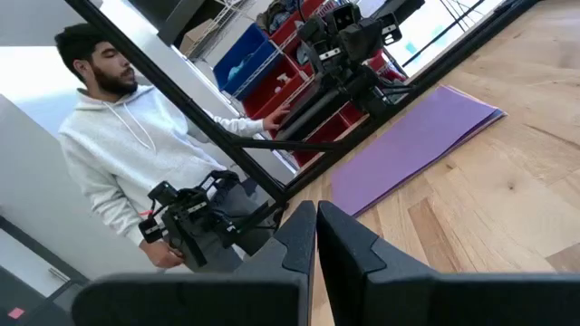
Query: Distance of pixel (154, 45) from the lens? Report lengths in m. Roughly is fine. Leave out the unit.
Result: 2.75
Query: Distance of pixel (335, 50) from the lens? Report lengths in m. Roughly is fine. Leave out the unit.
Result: 0.55
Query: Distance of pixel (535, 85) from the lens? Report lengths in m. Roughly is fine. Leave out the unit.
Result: 0.39
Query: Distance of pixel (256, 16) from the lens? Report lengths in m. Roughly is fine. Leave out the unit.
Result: 2.19
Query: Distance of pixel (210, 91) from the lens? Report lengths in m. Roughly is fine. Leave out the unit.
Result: 2.62
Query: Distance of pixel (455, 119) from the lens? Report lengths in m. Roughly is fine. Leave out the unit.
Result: 0.48
